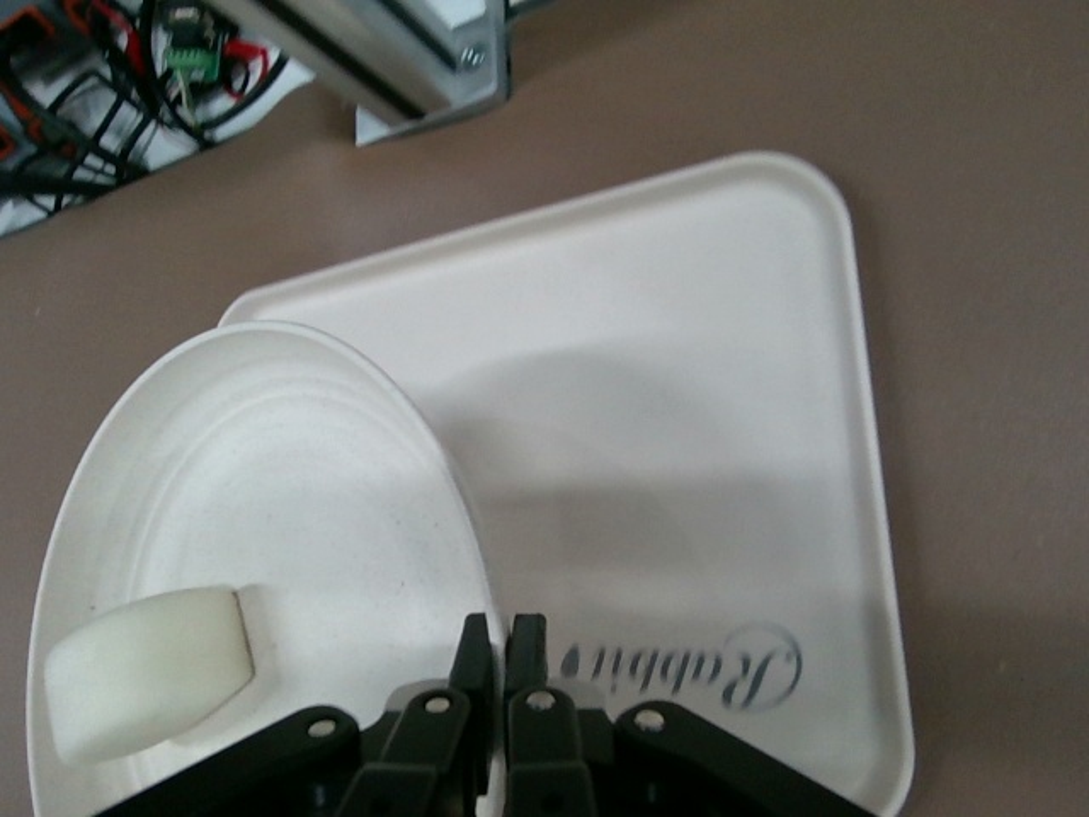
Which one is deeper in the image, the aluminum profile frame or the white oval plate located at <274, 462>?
the aluminum profile frame
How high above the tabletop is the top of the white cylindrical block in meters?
about 0.120 metres
